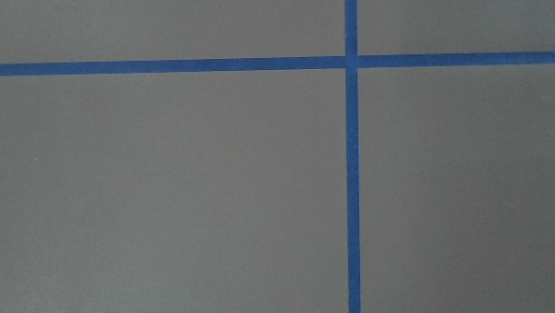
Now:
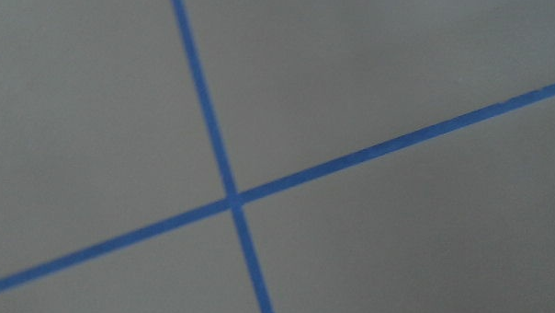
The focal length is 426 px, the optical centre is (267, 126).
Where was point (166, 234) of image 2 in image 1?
[276, 72]
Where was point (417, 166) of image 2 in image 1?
[540, 84]
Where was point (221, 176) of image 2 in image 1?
[347, 33]
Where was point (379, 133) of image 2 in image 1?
[516, 41]
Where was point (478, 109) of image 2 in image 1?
out of view
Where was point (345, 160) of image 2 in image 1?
[472, 57]
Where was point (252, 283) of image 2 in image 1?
[344, 143]
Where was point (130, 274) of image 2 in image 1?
[231, 99]
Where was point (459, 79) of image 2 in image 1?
out of view
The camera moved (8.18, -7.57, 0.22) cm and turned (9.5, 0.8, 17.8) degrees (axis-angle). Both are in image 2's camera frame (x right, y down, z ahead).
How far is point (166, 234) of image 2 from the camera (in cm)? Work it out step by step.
In image 1: (276, 72)
Lens distortion: small
Without the rotation = (276, 72) rotated by (-9.5, -0.8, -17.8) degrees = (264, 143)
Parallax in x = 264 - 166 = 98 px
Pixels from centre = 264 - 267 = -3 px
Depth = (focal length × move right - pixels from centre × move ahead) / parallax = (426 × 8.18 - (-3) × 0.22) / 98 = (3484.68 - (-0.66)) / 98 = 3485.34 / 98 = 35.6 cm
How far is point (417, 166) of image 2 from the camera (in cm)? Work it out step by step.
In image 1: (540, 84)
Lens distortion: small
Without the rotation = (540, 84) rotated by (-9.5, -0.8, -17.8) degrees = (512, 75)
Parallax in x = 512 - 417 = 95 px
Pixels from centre = 512 - 267 = 245 px
Depth = (focal length × move right - pixels from centre × move ahead) / parallax = (426 × 8.18 - 245 × 0.22) / 95 = (3484.68 - 53.9) / 95 = 3430.78 / 95 = 36.1 cm
